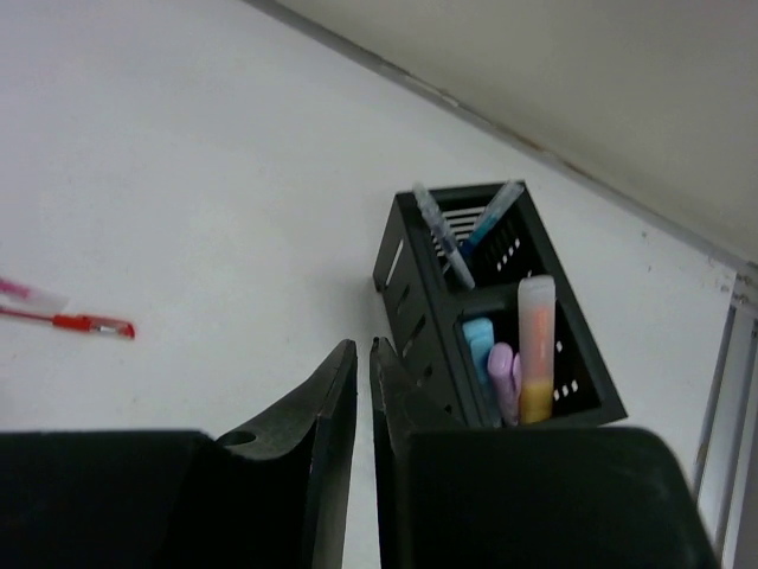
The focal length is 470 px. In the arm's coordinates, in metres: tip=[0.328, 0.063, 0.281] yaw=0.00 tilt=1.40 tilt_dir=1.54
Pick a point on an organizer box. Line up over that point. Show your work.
Organizer box: at (415, 302)
Going straight down, the gripper lands at: (325, 474)
Error right in the image ≈ 0.053 m
Error up in the image ≈ 0.099 m
Image right, in the arm's axes = (cos(yaw), sin(yaw)) = (cos(0.00), sin(0.00)) = (1.000, 0.000)
Image up, in the arm's axes = (-sin(yaw), cos(yaw)) = (0.000, 1.000)
Move = error right * image right + error up * image up = 0.053 * (1.000, 0.000) + 0.099 * (0.000, 1.000) = (0.053, 0.099) m
Target = tip + move = (0.328, 0.063) + (0.053, 0.099) = (0.381, 0.162) m
Distance to move = sqrt(0.053^2 + 0.099^2) = 0.112 m
Lined up already (within 0.02 m)? 0.112 >= 0.02, so no
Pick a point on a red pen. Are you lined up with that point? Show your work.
Red pen: at (71, 321)
Going straight down, the gripper lands at: (325, 474)
Error right in the image ≈ -0.219 m
Error up in the image ≈ 0.115 m
Image right, in the arm's axes = (cos(yaw), sin(yaw)) = (cos(0.00), sin(0.00)) = (1.000, 0.000)
Image up, in the arm's axes = (-sin(yaw), cos(yaw)) = (0.000, 1.000)
Move = error right * image right + error up * image up = -0.219 * (1.000, 0.000) + 0.115 * (0.000, 1.000) = (-0.219, 0.115) m
Target = tip + move = (0.328, 0.063) + (-0.219, 0.115) = (0.109, 0.178) m
Distance to move = sqrt((-0.219)^2 + 0.115^2) = 0.247 m
Lined up (within 0.02 m)? 0.247 >= 0.02, so no
